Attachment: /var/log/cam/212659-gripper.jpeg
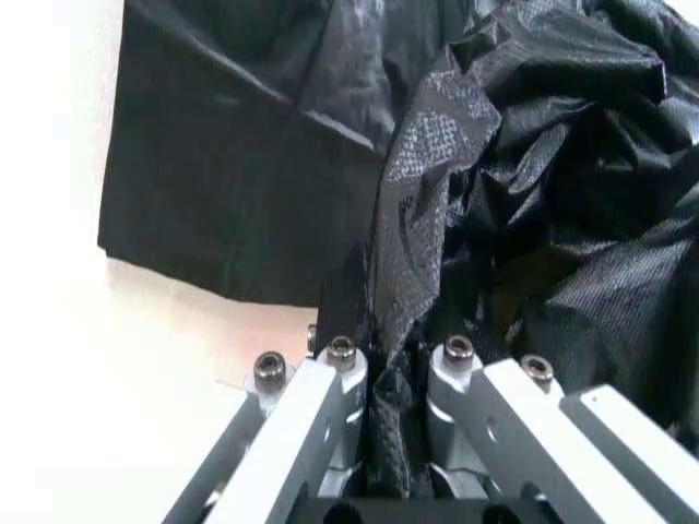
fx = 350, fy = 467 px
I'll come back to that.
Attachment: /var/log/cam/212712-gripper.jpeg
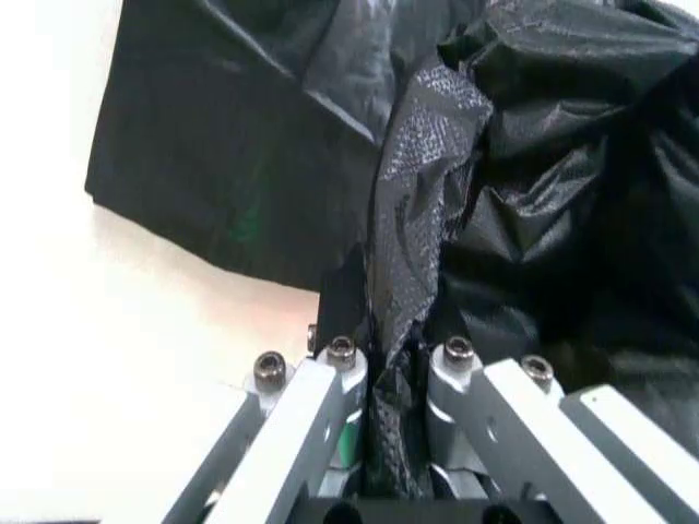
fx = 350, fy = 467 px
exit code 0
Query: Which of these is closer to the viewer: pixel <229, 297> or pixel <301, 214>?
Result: pixel <301, 214>
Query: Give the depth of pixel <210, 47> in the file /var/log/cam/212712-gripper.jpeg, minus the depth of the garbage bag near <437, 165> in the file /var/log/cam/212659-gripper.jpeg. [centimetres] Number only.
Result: 10.2
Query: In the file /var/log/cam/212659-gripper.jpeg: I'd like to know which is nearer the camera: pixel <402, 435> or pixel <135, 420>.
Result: pixel <402, 435>
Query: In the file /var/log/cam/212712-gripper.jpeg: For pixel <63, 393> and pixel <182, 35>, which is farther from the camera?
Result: pixel <63, 393>
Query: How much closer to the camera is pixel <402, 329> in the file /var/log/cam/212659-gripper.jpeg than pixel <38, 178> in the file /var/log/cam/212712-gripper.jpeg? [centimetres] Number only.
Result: 14.9
